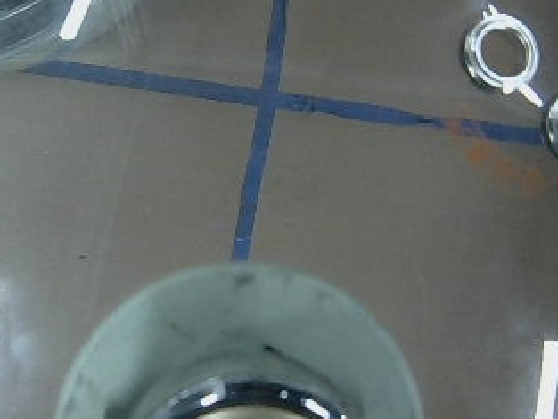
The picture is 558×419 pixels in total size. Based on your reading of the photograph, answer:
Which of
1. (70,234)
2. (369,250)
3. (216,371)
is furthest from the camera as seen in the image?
(369,250)

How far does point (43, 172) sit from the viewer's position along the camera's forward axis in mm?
439

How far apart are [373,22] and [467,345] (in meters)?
0.20

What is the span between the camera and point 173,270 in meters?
0.47

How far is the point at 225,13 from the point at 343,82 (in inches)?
2.91

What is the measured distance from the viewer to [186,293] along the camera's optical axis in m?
0.15

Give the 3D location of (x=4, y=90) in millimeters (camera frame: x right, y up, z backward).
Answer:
(-143, 63, -420)

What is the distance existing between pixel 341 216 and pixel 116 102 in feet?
0.46

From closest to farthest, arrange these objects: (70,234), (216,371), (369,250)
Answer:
1. (216,371)
2. (70,234)
3. (369,250)

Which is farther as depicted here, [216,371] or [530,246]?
[530,246]

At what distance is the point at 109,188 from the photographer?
1.468ft

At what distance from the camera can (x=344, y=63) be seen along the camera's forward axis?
0.45 metres

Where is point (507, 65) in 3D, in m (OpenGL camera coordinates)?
(0.122, 0.078, -0.462)

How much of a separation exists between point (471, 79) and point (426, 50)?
0.03 metres

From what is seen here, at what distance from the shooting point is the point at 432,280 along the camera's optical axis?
0.49 meters

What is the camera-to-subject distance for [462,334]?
506 millimetres

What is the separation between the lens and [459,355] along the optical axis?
509 mm

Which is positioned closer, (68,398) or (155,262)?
(68,398)

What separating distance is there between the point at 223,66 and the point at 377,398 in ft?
1.03

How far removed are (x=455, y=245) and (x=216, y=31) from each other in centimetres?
18.2

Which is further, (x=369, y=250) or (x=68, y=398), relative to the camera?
(x=369, y=250)

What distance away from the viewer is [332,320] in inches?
6.15

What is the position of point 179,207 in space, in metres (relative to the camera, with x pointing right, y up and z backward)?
(-0.056, 0.001, -0.460)
